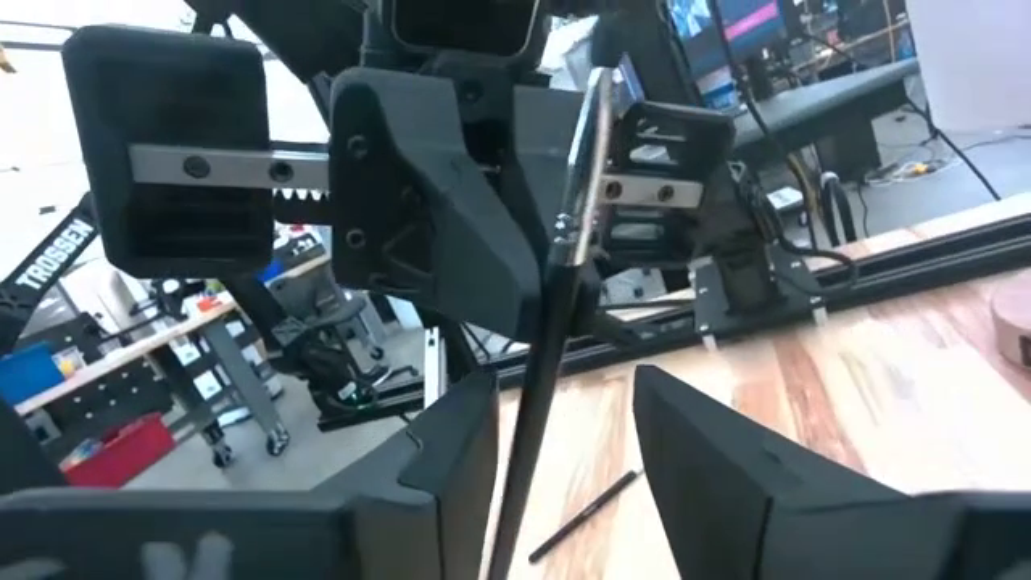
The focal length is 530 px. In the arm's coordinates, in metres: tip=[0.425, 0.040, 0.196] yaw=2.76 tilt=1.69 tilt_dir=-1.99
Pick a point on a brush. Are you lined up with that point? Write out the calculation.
Brush: pixel (548, 323)
Spot straight below the gripper: (566, 381)
Error right in the image: about 0.001 m
Error up in the image: about -0.007 m, after correcting for the viewing angle (in raw pixels, the point is above the landing spot)
Image right, in the arm's axes = (cos(yaw), sin(yaw)) = (cos(2.76), sin(2.76)) = (-0.928, 0.372)
Image up, in the arm's axes = (-sin(yaw), cos(yaw)) = (-0.372, -0.928)
Move = error right * image right + error up * image up = 0.001 * (-0.928, 0.372) + (-0.007) * (-0.372, -0.928) = (0.002, 0.007) m
New position = tip + move = (0.425, 0.040) + (0.002, 0.007) = (0.427, 0.047) m
Length of the move = sqrt(0.002^2 + 0.007^2) = 0.007 m
Lined up (within 0.02 m)? 0.007 < 0.02, so yes
